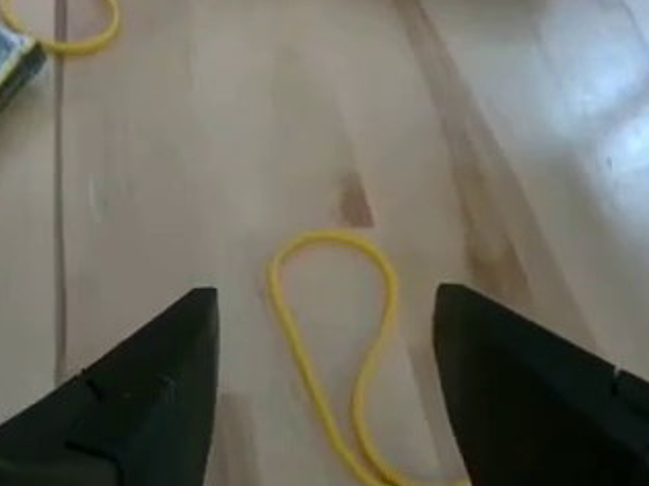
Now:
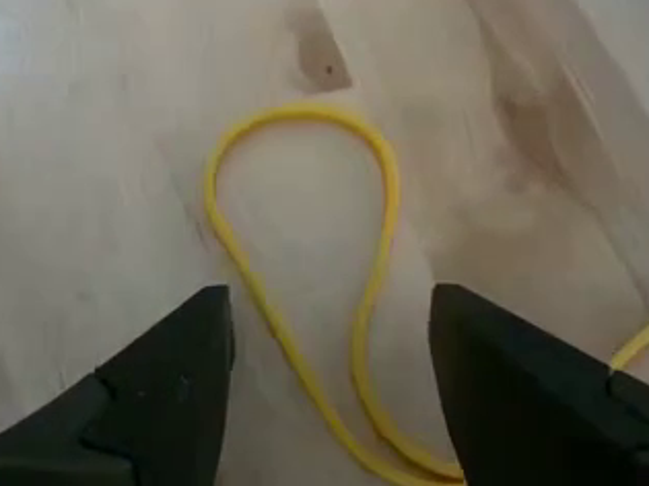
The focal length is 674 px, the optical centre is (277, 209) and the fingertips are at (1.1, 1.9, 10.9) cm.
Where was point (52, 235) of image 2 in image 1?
[166, 285]
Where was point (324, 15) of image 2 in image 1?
[360, 175]
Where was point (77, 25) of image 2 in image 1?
[196, 151]
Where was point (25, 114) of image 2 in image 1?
[156, 202]
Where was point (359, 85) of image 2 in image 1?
[378, 227]
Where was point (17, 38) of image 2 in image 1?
[157, 152]
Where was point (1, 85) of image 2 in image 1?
[142, 180]
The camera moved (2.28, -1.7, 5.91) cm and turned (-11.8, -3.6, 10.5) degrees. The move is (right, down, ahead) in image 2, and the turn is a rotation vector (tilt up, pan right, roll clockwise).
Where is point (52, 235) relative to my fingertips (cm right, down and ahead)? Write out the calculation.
In image 1: (166, 285)
Lens distortion: small
With the camera's turn undone = (166, 285) rotated by (11.8, 3.6, -10.5) degrees = (212, 161)
Parallax in x = 212 - 52 = 160 px
Pixels from centre = 212 - 277 = -65 px
Depth = (focal length · move right - pixels from centre · move ahead) / parallax = (674 · 2.28 - (-65) · 5.91) / 160 = (1536.72 - (-384.15)) / 160 = 1920.87 / 160 = 12.0 cm
Right of the camera = (x - centre x) · depth / focal length = (52 - 277) · 12.0 / 674 = -4.0 cm
Down from the camera = (y - centre y) · depth / focal length = (235 - 209) · 12.0 / 674 = 0.5 cm
Offset = (right, down, depth) - fingertips = (-4.0, 0.5, 12.0) - (1.1, 1.9, 10.9) = (-5.1, -1.4, 1.1) cm
Would closing now pinch that exact spot? no
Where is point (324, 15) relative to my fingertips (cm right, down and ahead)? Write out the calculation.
In image 1: (360, 175)
Lens distortion: small
With the camera's turn undone = (360, 175) rotated by (11.8, 3.6, -10.5) degrees = (386, 13)
Parallax in x = 386 - 324 = 62 px
Pixels from centre = 386 - 277 = 109 px
Depth = (focal length · move right - pixels from centre · move ahead) / parallax = (674 · 2.28 - 109 · 5.91) / 62 = (1536.72 - 644.19) / 62 = 892.53 / 62 = 14.4 cm
Right of the camera = (x - centre x) · depth / focal length = (324 - 277) · 14.4 / 674 = 1.0 cm
Down from the camera = (y - centre y) · depth / focal length = (15 - 209) · 14.4 / 674 = -4.1 cm
Offset = (right, down, depth) - fingertips = (1.0, -4.1, 14.4) - (1.1, 1.9, 10.9) = (-0.1, -6.0, 3.5) cm
Would closing now pinch that exact spot? no
